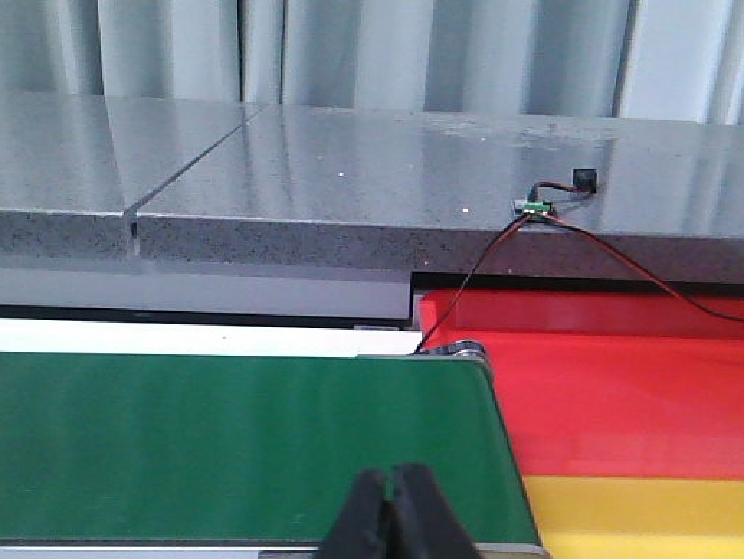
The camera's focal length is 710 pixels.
How far should you strafe to line up with the red tray near (616, 385)? Tell me briefly.
Maybe 16.0 cm to the right.
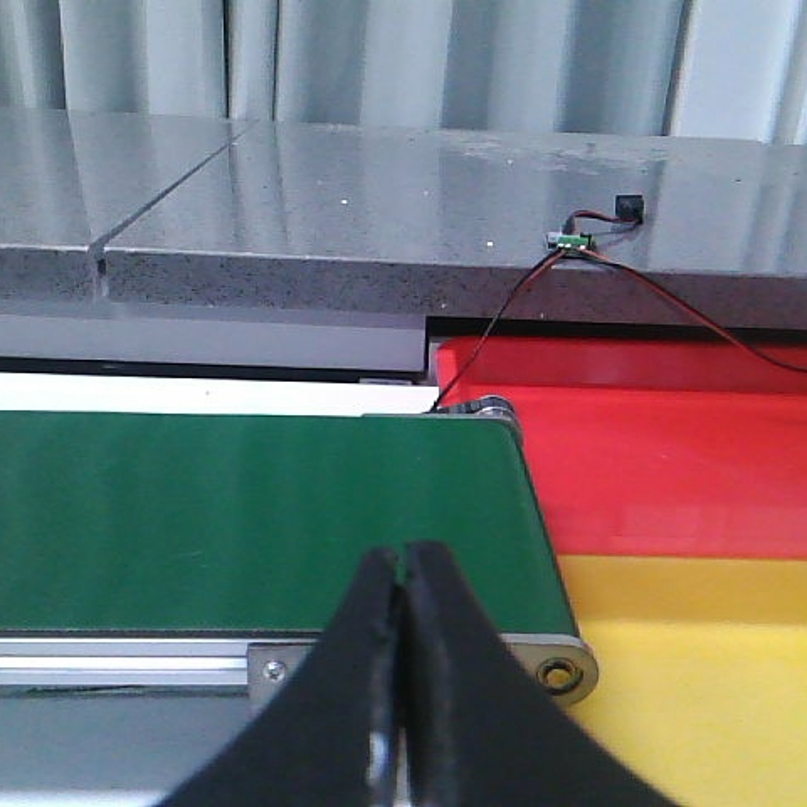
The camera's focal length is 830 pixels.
How far should you strafe to line up with the yellow tray near (767, 681)? Tell me briefly.
Maybe 14.8 cm to the right.
